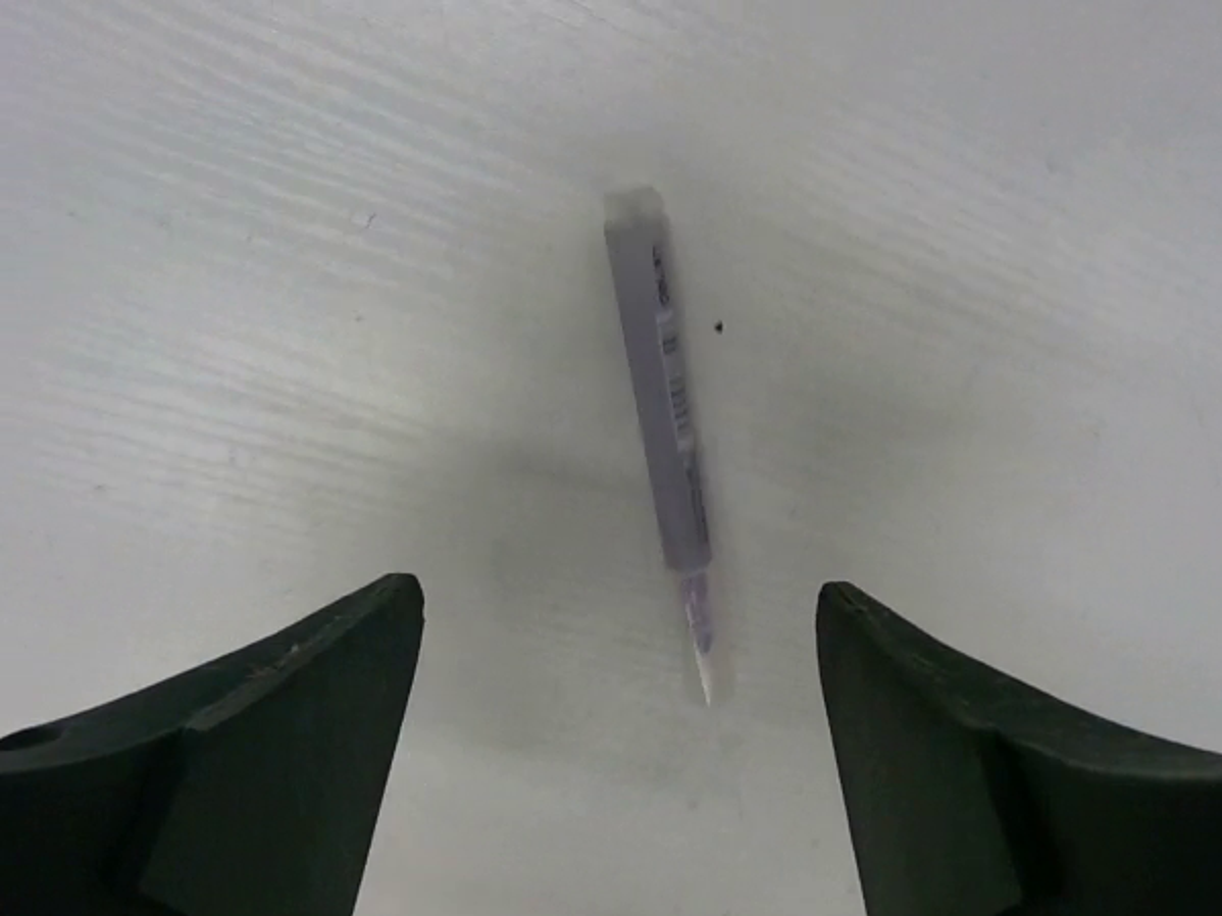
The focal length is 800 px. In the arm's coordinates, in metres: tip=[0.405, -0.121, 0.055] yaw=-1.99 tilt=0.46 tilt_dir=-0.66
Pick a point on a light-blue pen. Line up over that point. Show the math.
Light-blue pen: at (637, 229)
Where the gripper would land: (604, 517)
Offset right in the picture: about 0.008 m
Offset up in the picture: about 0.061 m
Picture right, in the arm's axes = (cos(yaw), sin(yaw)) = (cos(-1.99), sin(-1.99)) = (-0.407, -0.913)
Picture up, in the arm's axes = (-sin(yaw), cos(yaw)) = (0.913, -0.407)
Move = offset right * picture right + offset up * picture up = 0.008 * (-0.407, -0.913) + 0.061 * (0.913, -0.407) = (0.052, -0.032) m
Target = tip + move = (0.405, -0.121) + (0.052, -0.032) = (0.457, -0.153) m
Distance to move = sqrt(0.052^2 + (-0.032)^2) = 0.061 m
Already lined up (within 0.02 m)? 0.061 >= 0.02, so no
